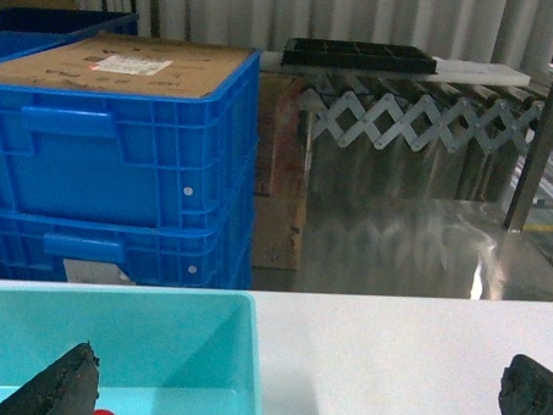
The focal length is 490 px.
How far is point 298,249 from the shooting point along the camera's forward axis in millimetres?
1081

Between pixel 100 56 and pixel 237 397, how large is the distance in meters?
0.570

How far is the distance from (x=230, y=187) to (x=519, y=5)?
1721 millimetres

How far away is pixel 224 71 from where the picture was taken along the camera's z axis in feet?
2.334

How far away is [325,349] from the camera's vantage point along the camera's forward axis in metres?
0.485

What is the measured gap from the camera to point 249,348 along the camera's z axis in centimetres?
34.9

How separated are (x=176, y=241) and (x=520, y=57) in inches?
74.97

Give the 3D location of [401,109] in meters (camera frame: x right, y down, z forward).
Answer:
(0.357, -0.280, 1.466)

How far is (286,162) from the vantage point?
1.124 metres

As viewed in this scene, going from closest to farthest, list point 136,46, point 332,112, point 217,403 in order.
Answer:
point 217,403 < point 136,46 < point 332,112

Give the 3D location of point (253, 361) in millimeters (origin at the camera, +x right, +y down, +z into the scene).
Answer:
(-16, 102, 314)

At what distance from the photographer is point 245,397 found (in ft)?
1.182

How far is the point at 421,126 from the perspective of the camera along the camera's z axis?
59.28 inches

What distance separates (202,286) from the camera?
24.43 inches

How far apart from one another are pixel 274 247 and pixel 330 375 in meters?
0.630

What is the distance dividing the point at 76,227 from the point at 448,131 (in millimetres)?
1192

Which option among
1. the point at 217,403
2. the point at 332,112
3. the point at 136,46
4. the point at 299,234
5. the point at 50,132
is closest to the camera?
the point at 217,403

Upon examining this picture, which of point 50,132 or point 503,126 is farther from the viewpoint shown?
point 503,126

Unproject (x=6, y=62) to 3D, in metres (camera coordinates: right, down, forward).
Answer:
(-0.347, -0.185, 0.632)

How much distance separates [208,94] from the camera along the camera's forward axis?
1.925 ft

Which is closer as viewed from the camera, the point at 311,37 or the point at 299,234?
the point at 299,234

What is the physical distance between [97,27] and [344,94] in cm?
69.3

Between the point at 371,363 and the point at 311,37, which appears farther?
the point at 311,37
